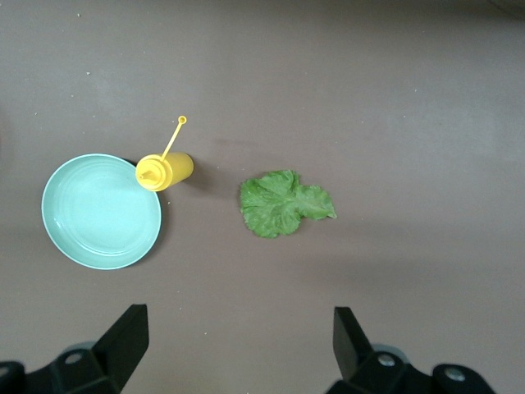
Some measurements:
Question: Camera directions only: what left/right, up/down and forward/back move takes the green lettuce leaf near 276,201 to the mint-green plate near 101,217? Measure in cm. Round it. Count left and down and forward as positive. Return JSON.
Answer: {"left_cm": 30, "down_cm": 3, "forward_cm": 0}

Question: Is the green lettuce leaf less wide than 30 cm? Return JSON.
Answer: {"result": true}

